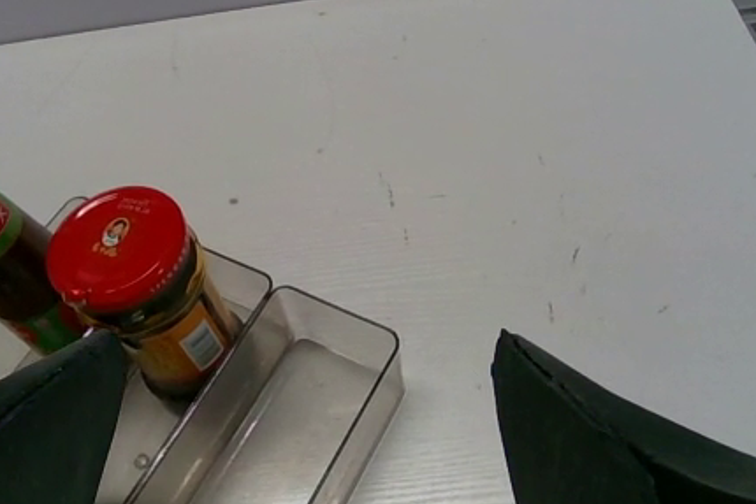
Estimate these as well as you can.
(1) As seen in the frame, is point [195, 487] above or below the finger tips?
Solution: below
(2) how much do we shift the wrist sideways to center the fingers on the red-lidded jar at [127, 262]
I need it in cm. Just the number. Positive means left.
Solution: 8.6
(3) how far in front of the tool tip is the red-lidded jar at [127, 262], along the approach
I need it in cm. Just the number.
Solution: 11.2
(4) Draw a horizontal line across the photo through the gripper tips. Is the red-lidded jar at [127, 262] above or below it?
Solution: above
